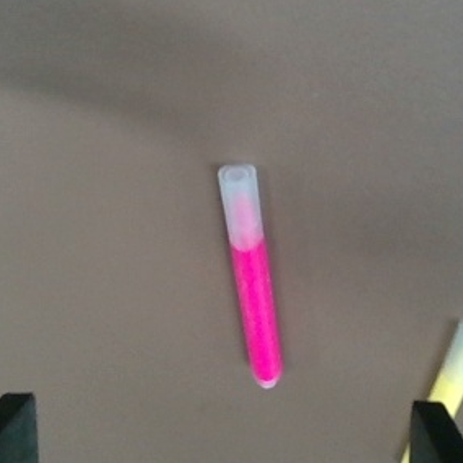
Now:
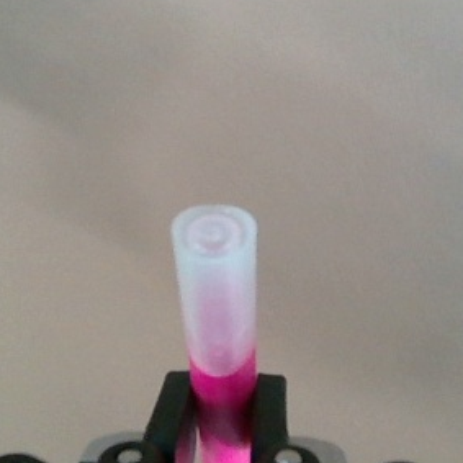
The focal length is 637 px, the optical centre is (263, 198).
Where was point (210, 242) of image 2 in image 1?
moved
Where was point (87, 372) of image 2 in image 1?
out of view
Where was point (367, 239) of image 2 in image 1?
[204, 93]
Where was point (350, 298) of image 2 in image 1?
[209, 174]
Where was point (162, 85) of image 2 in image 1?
out of view
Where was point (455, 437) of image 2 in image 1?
[387, 325]
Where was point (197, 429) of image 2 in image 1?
on the gripper
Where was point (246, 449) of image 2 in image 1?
moved
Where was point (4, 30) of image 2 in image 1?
out of view
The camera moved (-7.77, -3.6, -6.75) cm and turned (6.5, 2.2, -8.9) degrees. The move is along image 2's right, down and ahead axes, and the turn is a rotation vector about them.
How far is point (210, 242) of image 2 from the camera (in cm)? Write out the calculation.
Same point in image 1: it moved, so can't triangulate
Depth by eye ≈ 11.6 cm
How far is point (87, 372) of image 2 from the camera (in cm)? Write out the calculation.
Same point in image 1: out of view, so can't triangulate
Depth by eye ≈ 36.8 cm
